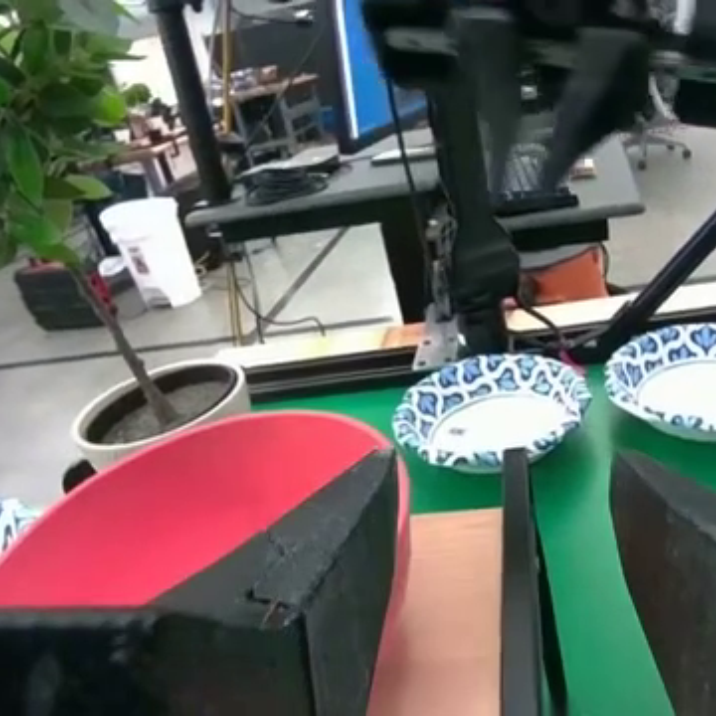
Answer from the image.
jaws-to-red bowl at (x=205, y=506) translation (cm) = 12 left / 10 down / 15 forward
